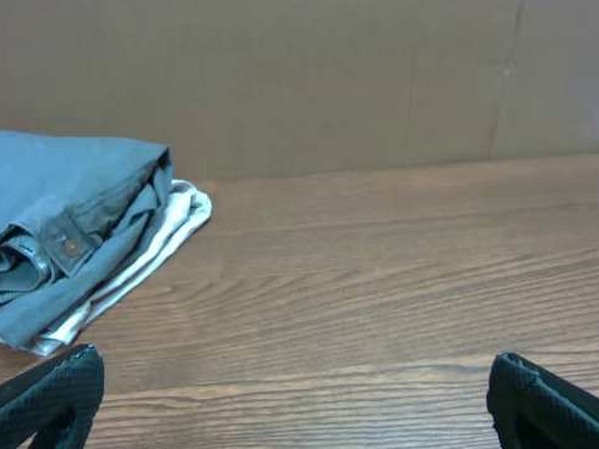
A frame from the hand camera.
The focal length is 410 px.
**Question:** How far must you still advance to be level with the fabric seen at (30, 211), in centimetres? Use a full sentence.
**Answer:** The forward distance from the fingertips along the gripper's pointing direction to the fabric seen at (30, 211) is 21.1 centimetres.

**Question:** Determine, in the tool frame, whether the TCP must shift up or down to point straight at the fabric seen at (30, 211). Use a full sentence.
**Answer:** For pointing at the fabric seen at (30, 211), the required vertical shift in the gripper's own frame is down.

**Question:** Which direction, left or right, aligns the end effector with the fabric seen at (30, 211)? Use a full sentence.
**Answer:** Measured against the claw, the fabric seen at (30, 211) lies left.

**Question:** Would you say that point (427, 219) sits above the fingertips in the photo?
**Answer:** Yes.

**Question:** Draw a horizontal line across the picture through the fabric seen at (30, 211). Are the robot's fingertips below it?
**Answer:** Yes.

